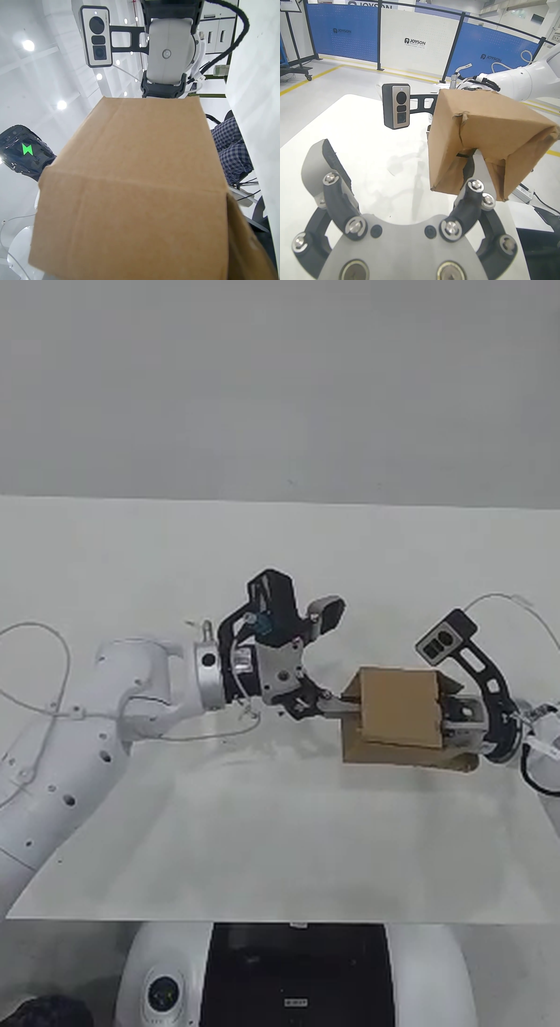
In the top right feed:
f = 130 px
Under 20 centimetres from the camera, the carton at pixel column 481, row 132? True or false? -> true
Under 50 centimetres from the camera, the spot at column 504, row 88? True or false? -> true
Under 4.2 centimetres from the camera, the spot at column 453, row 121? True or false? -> false
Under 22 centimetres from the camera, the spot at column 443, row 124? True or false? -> true
